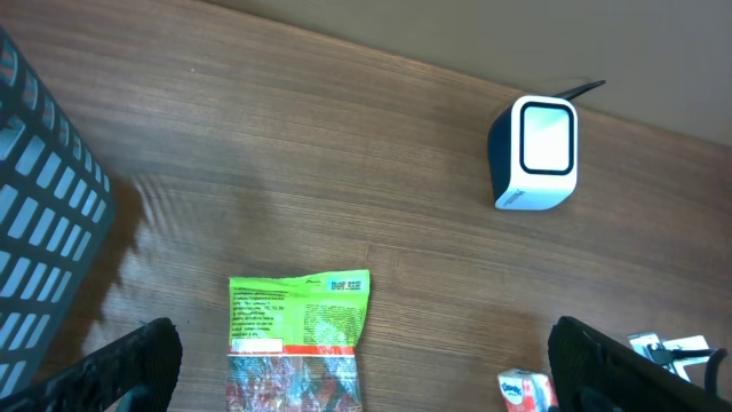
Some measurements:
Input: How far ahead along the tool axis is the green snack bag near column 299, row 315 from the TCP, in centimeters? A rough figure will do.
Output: 21 centimeters
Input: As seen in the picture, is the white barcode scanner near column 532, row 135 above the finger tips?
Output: yes
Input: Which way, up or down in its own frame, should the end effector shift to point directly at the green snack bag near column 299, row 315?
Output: down
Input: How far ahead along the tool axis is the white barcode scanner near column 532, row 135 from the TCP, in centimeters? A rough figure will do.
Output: 35 centimeters
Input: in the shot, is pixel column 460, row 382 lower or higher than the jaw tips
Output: lower
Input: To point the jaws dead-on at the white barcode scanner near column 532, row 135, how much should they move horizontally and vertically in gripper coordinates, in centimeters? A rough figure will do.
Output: right by 19 centimeters; down by 4 centimeters
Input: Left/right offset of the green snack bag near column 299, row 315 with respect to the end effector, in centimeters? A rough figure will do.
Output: left by 6 centimeters
